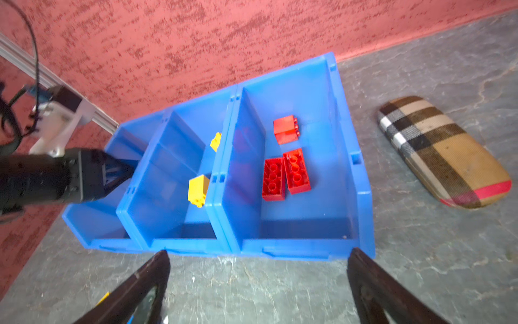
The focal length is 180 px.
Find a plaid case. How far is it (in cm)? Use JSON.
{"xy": [461, 173], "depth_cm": 19.4}
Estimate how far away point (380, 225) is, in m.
0.226
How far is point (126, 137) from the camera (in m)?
0.415
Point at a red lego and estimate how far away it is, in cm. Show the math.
Pixel: (286, 132)
Edge pixels: (274, 133), (298, 126)
Apparent size = √((298 - 274)² + (133 - 126)²) = 25 px
Physical size ≈ 4.3 cm
Distance = focal length · physical size / apparent size = 180 · 4.3 / 25 = 31.0 cm
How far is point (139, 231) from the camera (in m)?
0.262
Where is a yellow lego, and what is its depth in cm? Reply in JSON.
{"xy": [198, 184], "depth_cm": 33.2}
